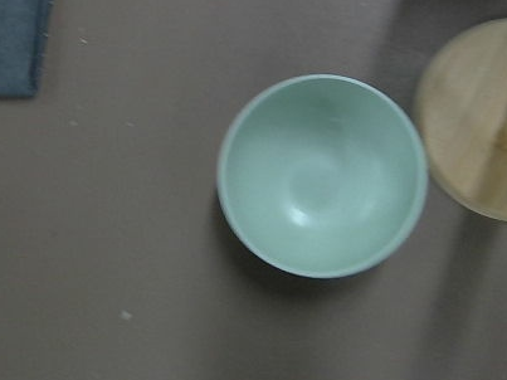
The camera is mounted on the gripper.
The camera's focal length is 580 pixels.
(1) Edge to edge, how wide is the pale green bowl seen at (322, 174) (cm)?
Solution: About 13.6 cm across.
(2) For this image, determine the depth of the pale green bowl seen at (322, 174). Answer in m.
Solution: Depth: 0.428 m.
